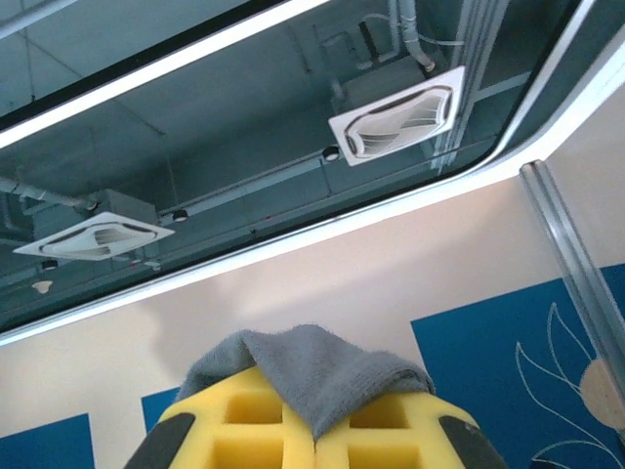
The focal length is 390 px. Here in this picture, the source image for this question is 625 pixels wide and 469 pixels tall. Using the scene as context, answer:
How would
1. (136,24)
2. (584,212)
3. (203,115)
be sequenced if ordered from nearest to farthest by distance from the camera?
(584,212)
(136,24)
(203,115)

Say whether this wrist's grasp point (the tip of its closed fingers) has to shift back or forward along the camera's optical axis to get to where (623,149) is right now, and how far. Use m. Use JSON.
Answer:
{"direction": "forward", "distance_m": 0.370}

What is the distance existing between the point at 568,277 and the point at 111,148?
3150mm

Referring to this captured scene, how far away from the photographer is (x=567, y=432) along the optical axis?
1.874ft

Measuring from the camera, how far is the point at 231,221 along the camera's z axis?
3709mm

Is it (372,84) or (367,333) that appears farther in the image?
(372,84)

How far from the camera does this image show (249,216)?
367.7cm

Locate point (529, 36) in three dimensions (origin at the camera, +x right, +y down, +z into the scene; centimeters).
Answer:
(200.4, -180.9, 347.2)

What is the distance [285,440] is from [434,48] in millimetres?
3151

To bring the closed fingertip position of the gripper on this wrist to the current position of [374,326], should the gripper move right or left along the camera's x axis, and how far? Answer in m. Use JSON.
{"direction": "right", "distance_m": 0.110}

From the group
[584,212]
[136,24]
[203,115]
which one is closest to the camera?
[584,212]

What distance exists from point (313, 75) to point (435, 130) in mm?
1107

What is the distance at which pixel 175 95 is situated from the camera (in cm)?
268.8

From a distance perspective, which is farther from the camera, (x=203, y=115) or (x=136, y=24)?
(x=203, y=115)

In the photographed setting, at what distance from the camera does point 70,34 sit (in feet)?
6.960

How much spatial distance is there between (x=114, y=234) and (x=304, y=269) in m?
3.065

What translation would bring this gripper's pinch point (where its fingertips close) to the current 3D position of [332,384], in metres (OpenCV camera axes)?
(0.003, -0.005, -0.020)

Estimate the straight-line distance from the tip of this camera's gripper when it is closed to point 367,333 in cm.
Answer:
59.7

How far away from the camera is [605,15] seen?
2.563 metres

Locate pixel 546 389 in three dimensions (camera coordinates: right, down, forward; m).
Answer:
(0.365, 0.239, 0.587)

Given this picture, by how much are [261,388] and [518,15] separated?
4128 millimetres

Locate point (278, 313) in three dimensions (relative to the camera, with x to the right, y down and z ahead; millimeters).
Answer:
(-59, 145, 711)

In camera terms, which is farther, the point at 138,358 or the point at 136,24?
the point at 136,24

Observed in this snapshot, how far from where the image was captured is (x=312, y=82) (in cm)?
296.9

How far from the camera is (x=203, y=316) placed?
74.4cm

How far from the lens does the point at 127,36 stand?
7.324ft

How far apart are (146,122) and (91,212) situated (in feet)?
2.745
